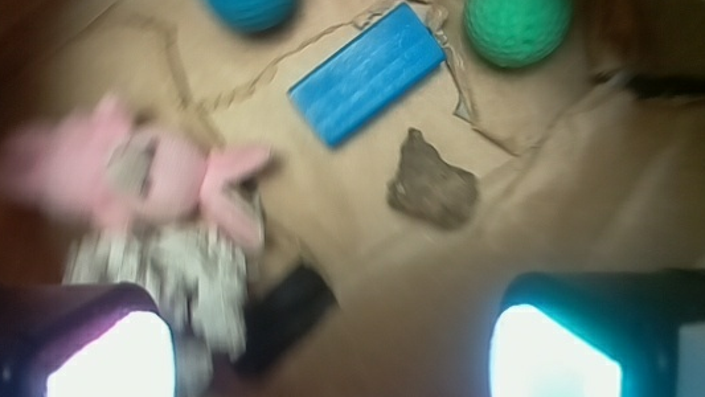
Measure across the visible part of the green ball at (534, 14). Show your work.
True span ≈ 4.0 cm
Opposite edges: (464, 14), (572, 14)
Span in the image = 572 − 464 = 108 px
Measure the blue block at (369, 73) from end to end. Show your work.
True span ≈ 6.2 cm
Opposite edges: (308, 121), (426, 29)
Span in the image = √((426 − 308)² + (121 − 29)²) = 150 px
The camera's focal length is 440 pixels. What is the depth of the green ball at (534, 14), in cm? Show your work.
Distance from the camera = focal length × true span ÷ span in the image = 440 × 4.0 ÷ 108 = 16.3 cm
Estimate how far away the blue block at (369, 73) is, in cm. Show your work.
Distance from the camera = focal length × true span ÷ span in the image = 440 × 6.2 ÷ 150 = 18.2 cm
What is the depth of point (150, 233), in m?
0.163
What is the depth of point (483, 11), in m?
0.165
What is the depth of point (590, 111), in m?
0.182
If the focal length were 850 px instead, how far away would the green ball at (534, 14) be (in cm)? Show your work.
Distance from the camera = focal length × true span ÷ span in the image = 850 × 4.0 ÷ 108 = 31.5 cm
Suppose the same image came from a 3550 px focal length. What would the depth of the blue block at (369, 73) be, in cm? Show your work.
Distance from the camera = focal length × true span ÷ span in the image = 3550 × 6.2 ÷ 150 = 146.7 cm
